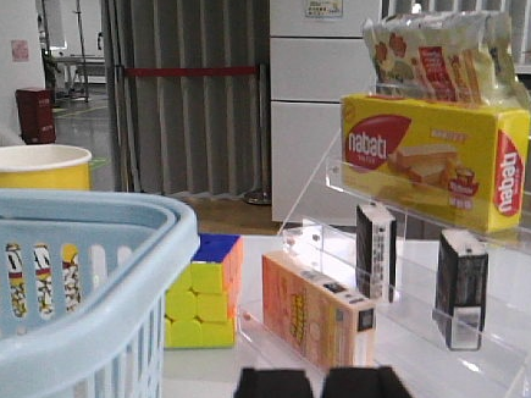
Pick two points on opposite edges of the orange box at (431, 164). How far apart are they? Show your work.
True size ≈ 9.3 cm
Opposite edges: (427, 214), (437, 102)
Size in the image = √((437 - 427)² + (214 - 102)²) = 112 px
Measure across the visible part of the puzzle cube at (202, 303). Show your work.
True size ≈ 11.8 cm
Opposite edges: (200, 347), (206, 233)
Size in the image = √((206 - 200)² + (347 - 233)²) = 114 px
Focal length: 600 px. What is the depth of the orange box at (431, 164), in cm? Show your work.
Distance = focal length · true size / size in the image = 600 · 9.3 / 112 = 49.8 cm
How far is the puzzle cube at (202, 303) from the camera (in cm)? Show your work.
Distance = focal length · true size / size in the image = 600 · 11.8 / 114 = 62.1 cm
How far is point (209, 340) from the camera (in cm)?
58.5
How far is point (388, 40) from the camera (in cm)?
55.4
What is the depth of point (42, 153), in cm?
61.8
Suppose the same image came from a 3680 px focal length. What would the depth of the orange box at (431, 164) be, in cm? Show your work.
Distance = focal length · true size / size in the image = 3680 · 9.3 / 112 = 305.6 cm
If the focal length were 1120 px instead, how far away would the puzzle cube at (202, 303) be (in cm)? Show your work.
Distance = focal length · true size / size in the image = 1120 · 11.8 / 114 = 115.9 cm
